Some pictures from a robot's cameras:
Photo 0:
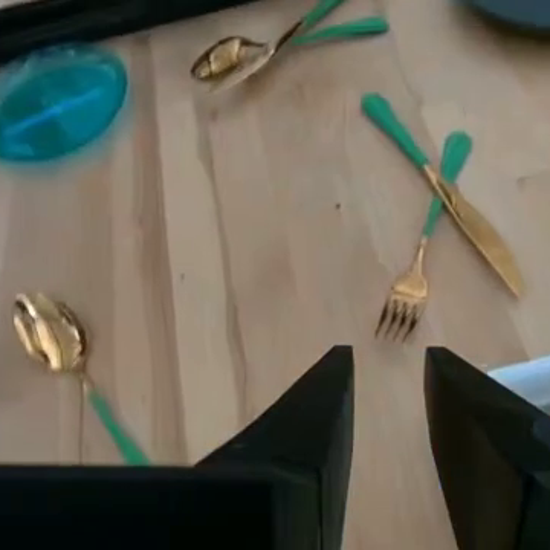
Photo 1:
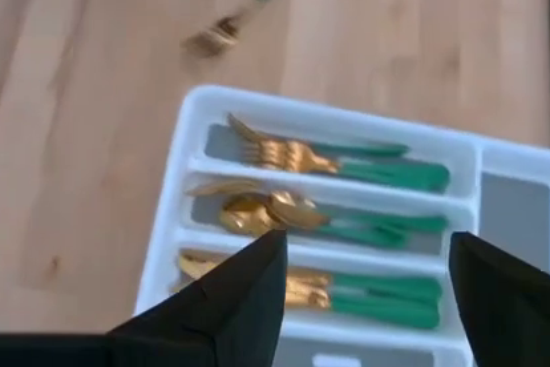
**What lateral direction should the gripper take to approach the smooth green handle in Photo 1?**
Right.

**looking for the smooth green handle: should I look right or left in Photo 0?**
Right.

